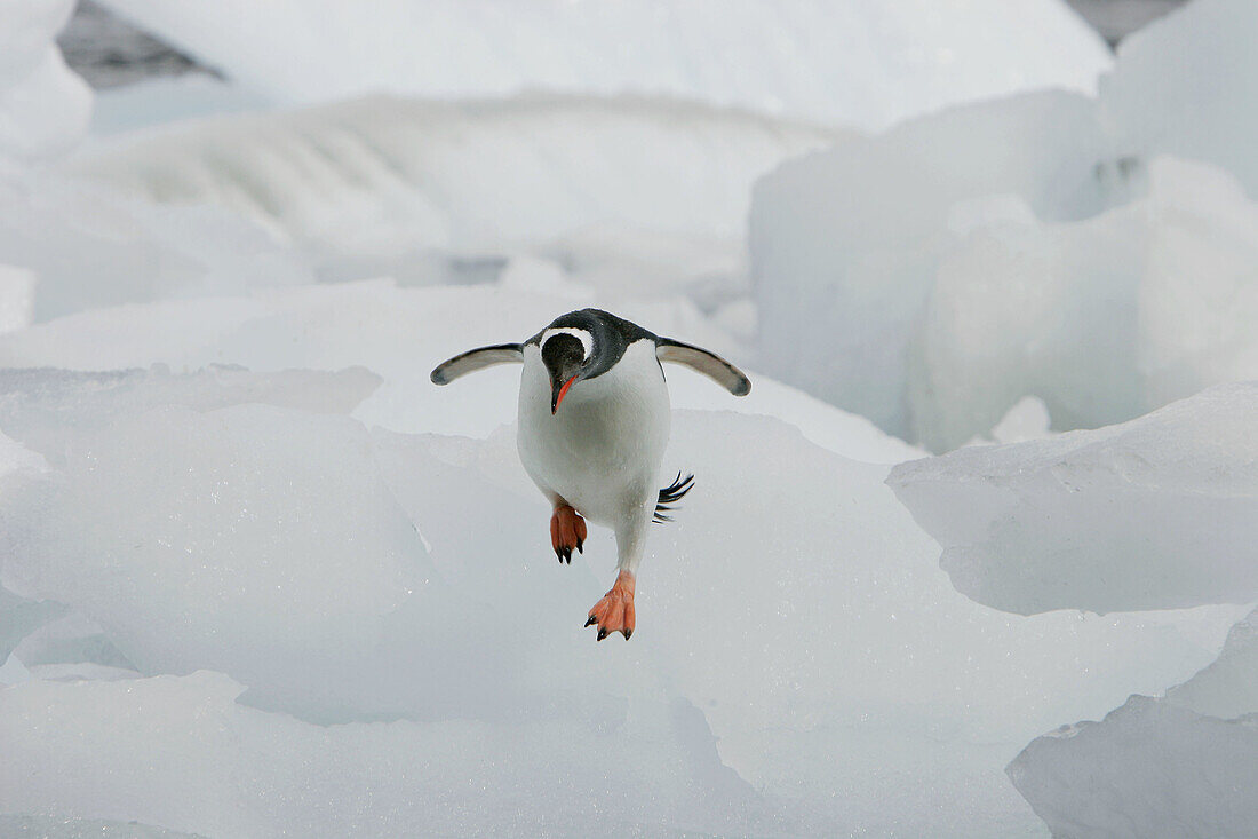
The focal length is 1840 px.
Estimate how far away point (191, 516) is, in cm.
400.8
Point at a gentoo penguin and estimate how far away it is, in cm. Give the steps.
Position in the image: (598, 433)
Edges: (578, 311), (628, 636)
Size in pixels = √((628 − 578)² + (636 − 311)²) = 329 px
Physical size ≈ 60.0 cm
Depth = focal length × physical size / size in pixels = 1840 × 60.0 / 329 = 335.6 cm
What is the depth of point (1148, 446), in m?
4.000
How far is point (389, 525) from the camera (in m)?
4.072
